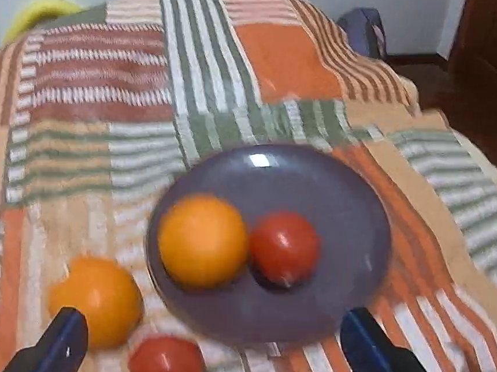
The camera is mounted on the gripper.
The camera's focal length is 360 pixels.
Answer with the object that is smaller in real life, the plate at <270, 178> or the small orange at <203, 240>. the small orange
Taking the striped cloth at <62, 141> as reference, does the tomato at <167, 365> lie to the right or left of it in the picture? right
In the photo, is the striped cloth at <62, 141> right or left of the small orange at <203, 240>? left
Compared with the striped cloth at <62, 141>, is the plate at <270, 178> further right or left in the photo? right
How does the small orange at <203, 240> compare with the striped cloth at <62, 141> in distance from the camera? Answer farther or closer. closer
